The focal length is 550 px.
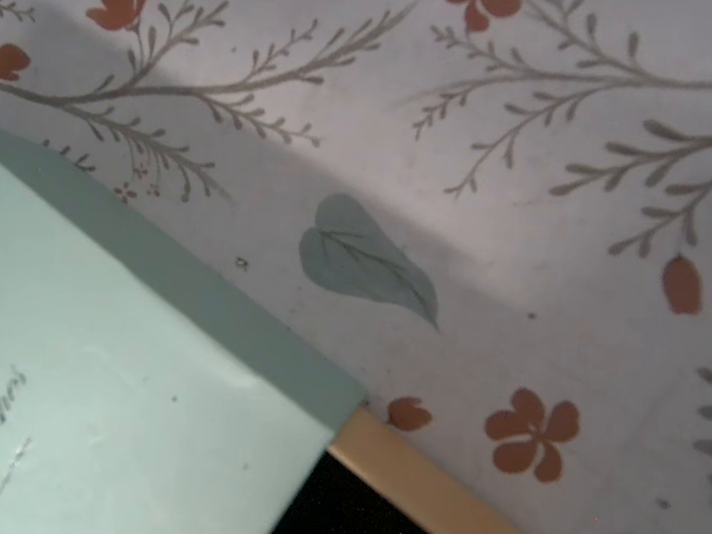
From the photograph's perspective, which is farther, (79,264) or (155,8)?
(155,8)

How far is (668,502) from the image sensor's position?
0.104m

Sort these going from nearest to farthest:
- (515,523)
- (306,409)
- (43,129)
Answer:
1. (306,409)
2. (515,523)
3. (43,129)

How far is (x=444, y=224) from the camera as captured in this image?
0.372 ft

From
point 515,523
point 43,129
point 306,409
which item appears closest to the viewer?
point 306,409

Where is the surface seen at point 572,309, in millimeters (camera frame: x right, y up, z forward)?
(41, -8, 109)

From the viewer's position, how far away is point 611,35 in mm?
111

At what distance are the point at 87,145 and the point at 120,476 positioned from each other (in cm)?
7.7

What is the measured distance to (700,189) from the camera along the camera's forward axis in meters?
0.107

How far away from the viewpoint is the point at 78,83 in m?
0.129

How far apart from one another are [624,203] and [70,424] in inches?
4.13

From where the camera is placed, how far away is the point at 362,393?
110mm

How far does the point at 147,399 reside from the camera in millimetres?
83

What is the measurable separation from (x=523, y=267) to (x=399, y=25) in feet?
0.171

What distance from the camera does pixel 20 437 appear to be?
87 mm

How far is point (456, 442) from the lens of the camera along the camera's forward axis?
0.362 ft

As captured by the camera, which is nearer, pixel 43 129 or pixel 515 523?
pixel 515 523

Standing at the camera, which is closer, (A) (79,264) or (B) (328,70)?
(A) (79,264)

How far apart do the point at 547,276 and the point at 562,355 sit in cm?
1.4

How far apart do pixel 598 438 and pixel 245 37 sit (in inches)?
4.14

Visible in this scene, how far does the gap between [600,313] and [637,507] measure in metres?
0.034

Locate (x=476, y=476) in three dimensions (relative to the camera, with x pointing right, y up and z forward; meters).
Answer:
(0.023, -0.039, 0.109)

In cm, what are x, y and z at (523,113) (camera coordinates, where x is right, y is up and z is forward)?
(3.2, 2.7, 11.2)
